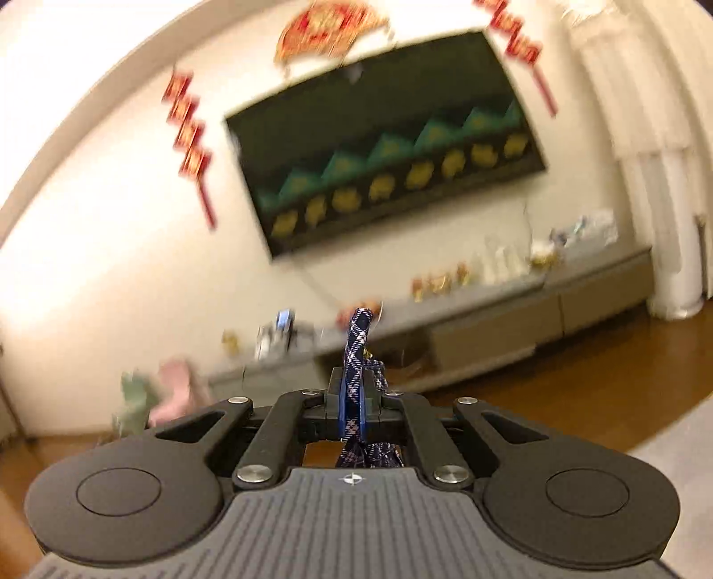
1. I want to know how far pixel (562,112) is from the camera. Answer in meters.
About 1.19 m.
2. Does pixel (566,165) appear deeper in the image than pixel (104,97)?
No.
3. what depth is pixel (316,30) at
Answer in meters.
About 1.30 m.
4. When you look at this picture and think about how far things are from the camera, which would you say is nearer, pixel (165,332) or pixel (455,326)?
Pixel (455,326).
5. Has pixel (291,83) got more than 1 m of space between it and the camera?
Yes.
